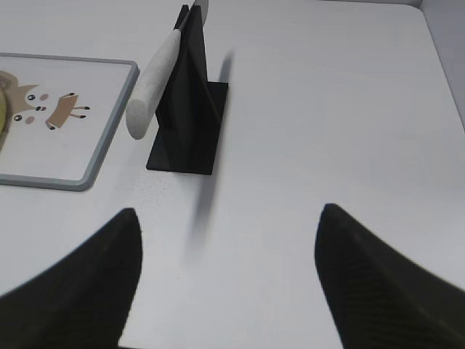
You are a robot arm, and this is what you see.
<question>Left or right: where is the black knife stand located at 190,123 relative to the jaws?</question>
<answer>Should be left.</answer>
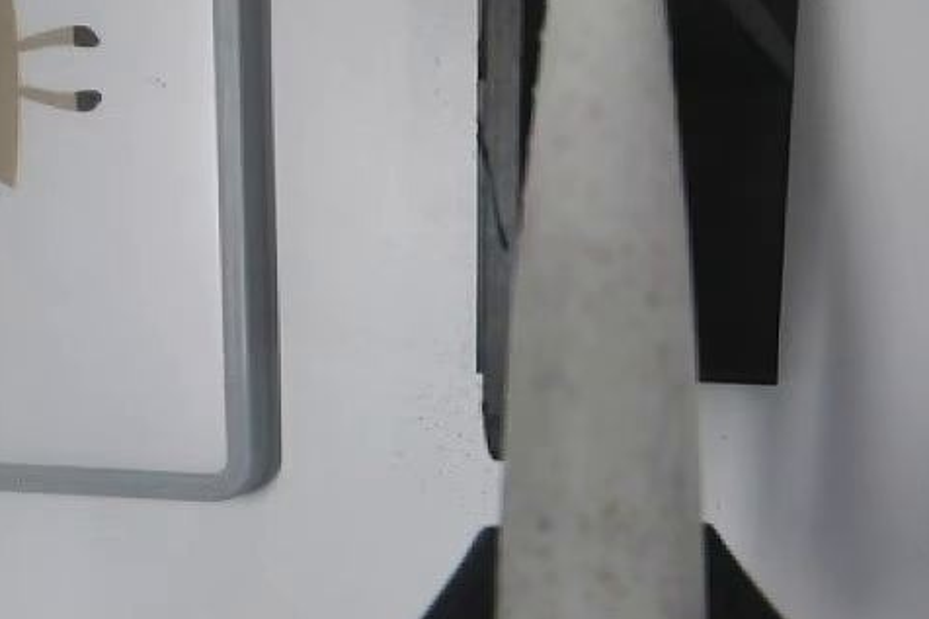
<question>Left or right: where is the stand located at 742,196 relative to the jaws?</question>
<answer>Should be right.</answer>
